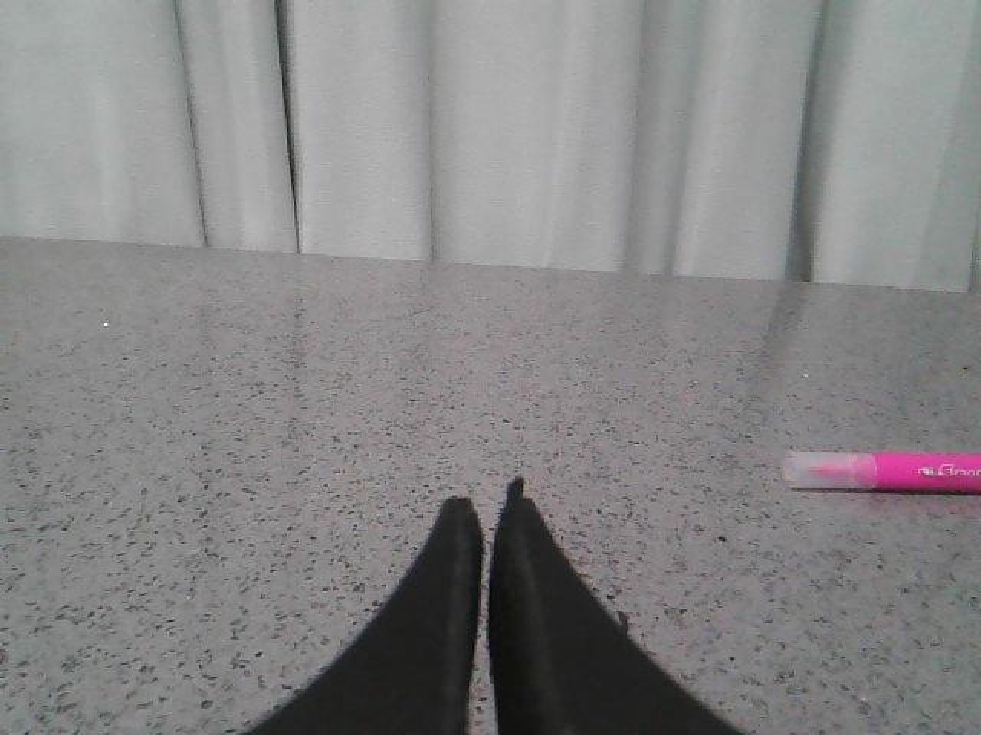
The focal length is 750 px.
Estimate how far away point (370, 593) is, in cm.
24.3
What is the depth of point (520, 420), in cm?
36.0
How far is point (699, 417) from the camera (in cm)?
37.5
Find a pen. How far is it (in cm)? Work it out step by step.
Pixel: (889, 472)
Endpoints: (881, 490), (882, 451)
Apparent size = √((882 − 881)² + (490 − 451)²) = 39 px
Real size ≈ 1.6 cm
Depth = focal length × real size ÷ apparent size = 750 × 1.6 ÷ 39 = 30.8 cm
